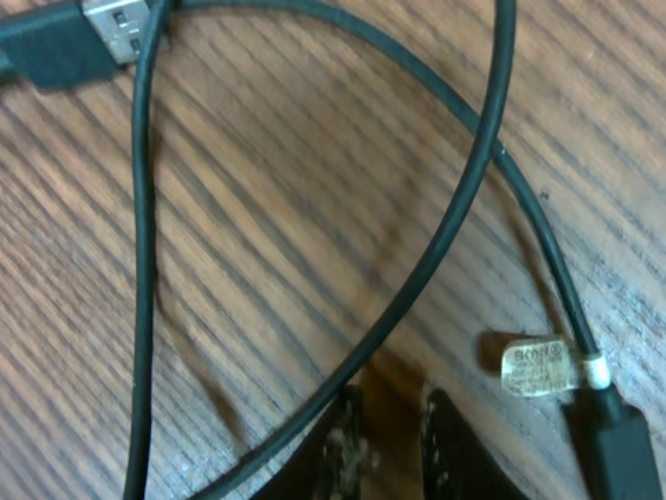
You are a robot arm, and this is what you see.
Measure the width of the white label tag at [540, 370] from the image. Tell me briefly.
That'd be about 16mm.
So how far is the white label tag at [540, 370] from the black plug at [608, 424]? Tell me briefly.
Straight line: 17mm.
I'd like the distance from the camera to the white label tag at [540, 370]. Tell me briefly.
96mm or so.
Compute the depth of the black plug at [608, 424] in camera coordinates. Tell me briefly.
Maybe 93mm.
